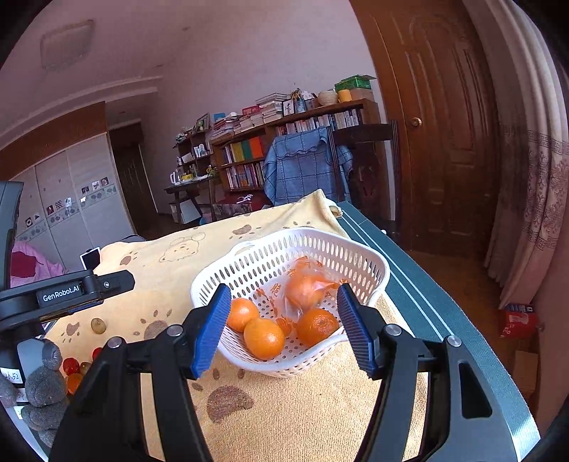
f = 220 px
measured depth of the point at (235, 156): 2.04 m
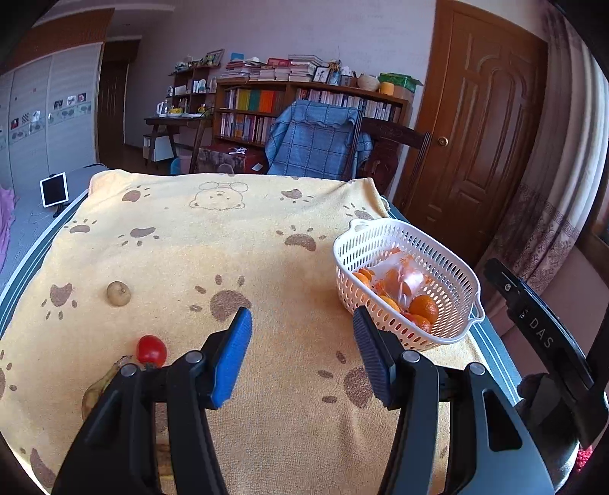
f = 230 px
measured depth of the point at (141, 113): 2.90 m
